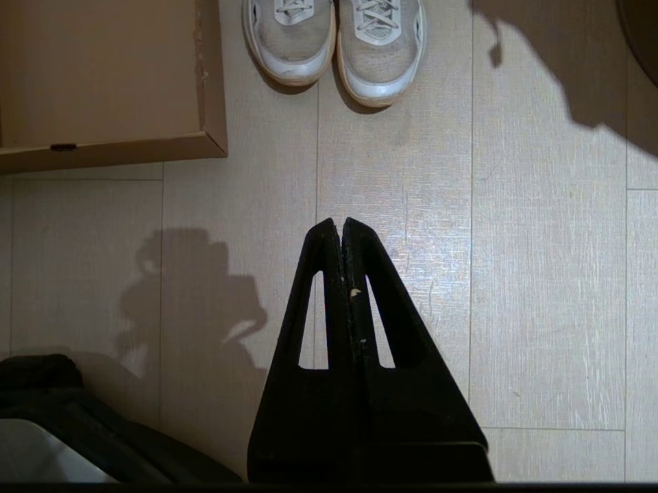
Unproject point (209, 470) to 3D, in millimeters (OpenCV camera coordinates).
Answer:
(-146, 272, 524)

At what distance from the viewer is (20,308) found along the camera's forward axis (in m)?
0.570

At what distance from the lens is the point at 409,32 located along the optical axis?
1.759 feet

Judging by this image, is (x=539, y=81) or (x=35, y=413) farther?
(x=539, y=81)

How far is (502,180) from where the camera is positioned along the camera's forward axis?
0.595 meters

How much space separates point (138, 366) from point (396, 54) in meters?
0.519

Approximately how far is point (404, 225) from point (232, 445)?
37.3 centimetres

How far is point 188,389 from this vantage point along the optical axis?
57.9cm

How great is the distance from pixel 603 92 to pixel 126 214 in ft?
2.143

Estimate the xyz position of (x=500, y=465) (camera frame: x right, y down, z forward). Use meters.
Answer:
(0.224, 0.289, 0.589)

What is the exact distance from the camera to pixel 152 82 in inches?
22.74

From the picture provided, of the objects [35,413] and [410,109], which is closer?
[35,413]

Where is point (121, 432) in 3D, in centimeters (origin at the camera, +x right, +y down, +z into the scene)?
(-20.2, 18.1, 41.4)

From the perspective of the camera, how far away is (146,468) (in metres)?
0.391

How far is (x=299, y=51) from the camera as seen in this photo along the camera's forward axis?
20.77 inches

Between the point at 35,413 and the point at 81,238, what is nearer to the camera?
the point at 35,413

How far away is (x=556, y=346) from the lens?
1.963ft

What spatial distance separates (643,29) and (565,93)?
4.91 inches

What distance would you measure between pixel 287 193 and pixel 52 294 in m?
0.346

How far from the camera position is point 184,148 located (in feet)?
1.718

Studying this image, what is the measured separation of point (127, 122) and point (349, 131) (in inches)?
11.73
